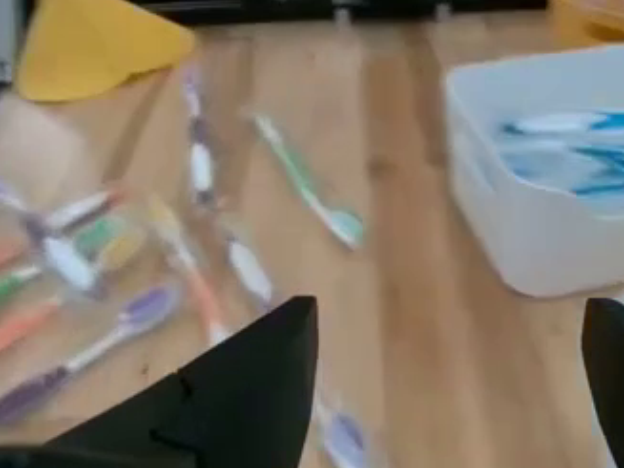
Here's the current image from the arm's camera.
Prompt: Which side of the orange accent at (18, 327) is its near side to the gripper, left or right, as the camera sees it?
A: right
B: left
Response: A

Prompt: Suppose the orange accent and a cup placed at the exact middle of the image trade positions. Which way does the orange accent travel, right or left?
A: right
B: left
Response: A

